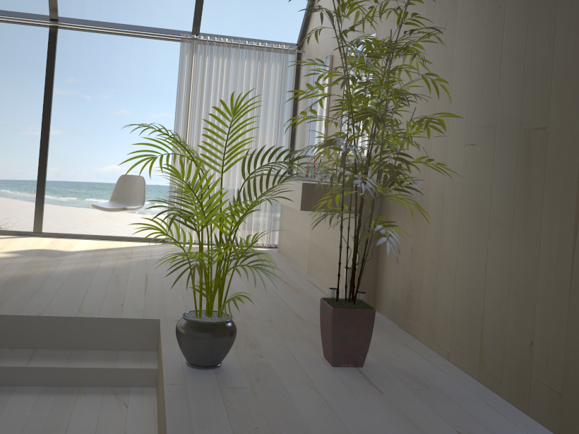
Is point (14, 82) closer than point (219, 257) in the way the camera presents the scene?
No

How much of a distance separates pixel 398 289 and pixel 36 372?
1987 millimetres

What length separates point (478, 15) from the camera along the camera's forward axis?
2.92 meters

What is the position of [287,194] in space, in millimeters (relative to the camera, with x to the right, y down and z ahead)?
(-13, -156, 4270)

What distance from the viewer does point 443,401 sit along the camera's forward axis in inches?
99.6

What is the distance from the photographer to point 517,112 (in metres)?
2.59

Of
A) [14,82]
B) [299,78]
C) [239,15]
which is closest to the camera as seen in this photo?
[299,78]

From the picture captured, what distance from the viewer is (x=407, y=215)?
3619 millimetres

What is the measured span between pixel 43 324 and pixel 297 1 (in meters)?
14.3

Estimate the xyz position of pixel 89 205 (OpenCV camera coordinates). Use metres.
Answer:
(-5.14, -0.31, 15.94)

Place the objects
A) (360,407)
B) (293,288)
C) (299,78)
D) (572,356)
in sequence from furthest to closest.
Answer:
(299,78)
(293,288)
(360,407)
(572,356)

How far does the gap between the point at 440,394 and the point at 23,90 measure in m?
14.9

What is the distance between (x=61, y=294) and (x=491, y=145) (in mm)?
2578

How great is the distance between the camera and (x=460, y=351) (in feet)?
9.78

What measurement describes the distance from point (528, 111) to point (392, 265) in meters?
1.52

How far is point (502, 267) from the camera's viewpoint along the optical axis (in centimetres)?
267

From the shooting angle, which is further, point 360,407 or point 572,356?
point 360,407

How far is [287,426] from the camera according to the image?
2164mm

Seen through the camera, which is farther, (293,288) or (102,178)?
(102,178)

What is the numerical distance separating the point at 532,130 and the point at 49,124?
190 inches

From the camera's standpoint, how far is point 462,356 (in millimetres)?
2961

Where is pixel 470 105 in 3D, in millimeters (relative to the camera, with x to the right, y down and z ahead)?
(859, -530, 2962)

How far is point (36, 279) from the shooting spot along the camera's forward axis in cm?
410
